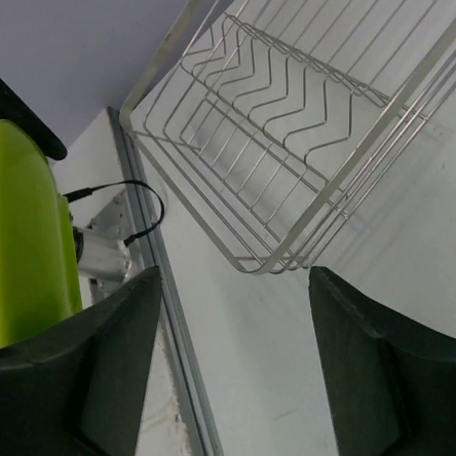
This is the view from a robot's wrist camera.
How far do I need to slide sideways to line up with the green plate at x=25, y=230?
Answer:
53 mm left
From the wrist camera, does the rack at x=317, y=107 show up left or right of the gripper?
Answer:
right
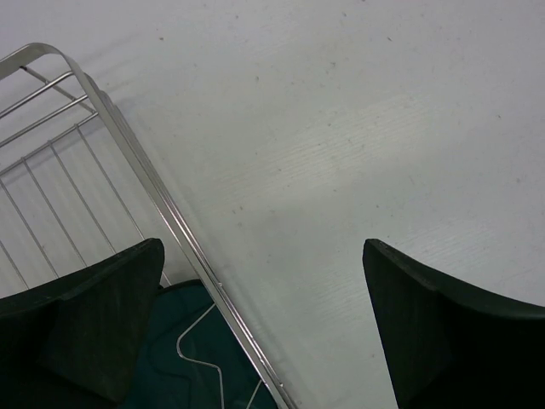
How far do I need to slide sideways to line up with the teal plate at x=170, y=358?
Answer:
91 mm left
